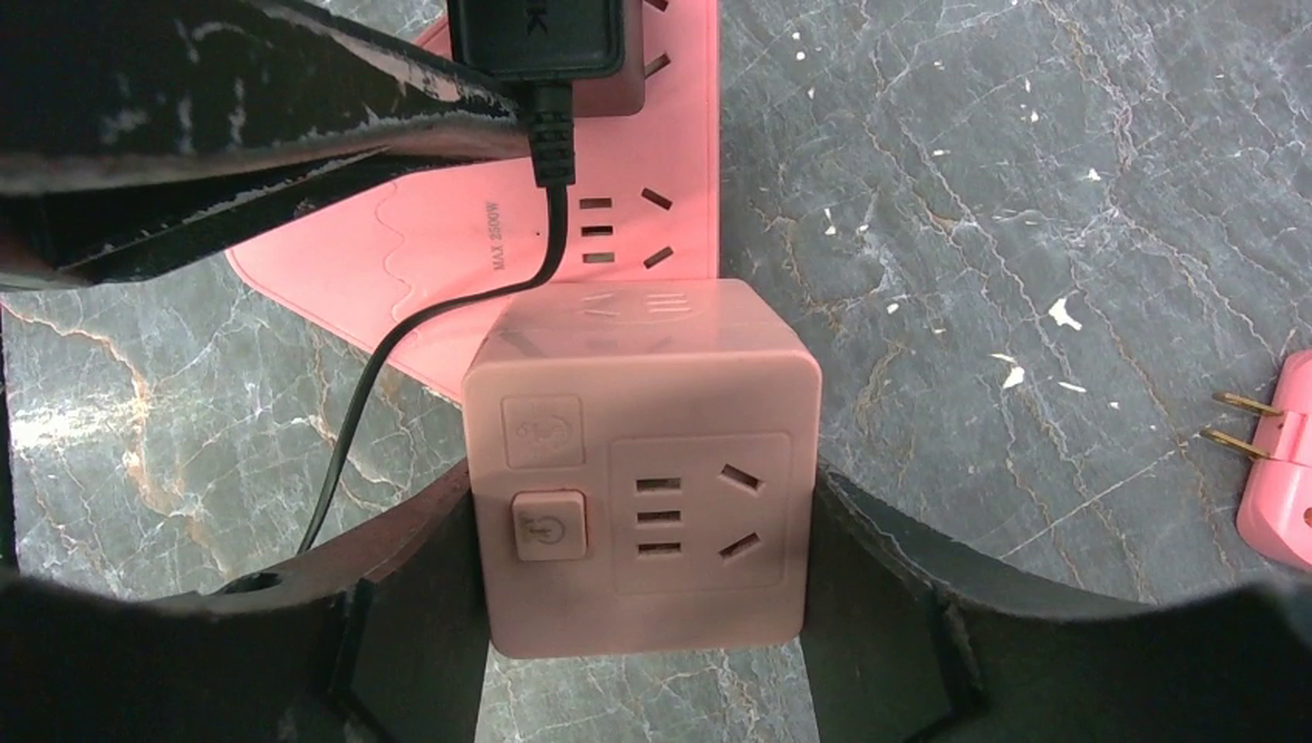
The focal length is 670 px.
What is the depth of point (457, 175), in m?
0.17
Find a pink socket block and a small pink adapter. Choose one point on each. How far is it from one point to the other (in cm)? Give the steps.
Pink socket block: pixel (644, 383), depth: about 10.8 cm
Small pink adapter: pixel (1277, 494), depth: about 18.3 cm
Gap in the image plane: about 17.6 cm
Depth gap = 18.3 - 10.8 = 7.5 cm
Distance = sqrt(gap in the image plane^2 + depth gap^2) = sqrt(17.6^2 + 7.5^2) = 19.1 cm
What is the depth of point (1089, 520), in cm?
19.8
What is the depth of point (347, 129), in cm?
7.2
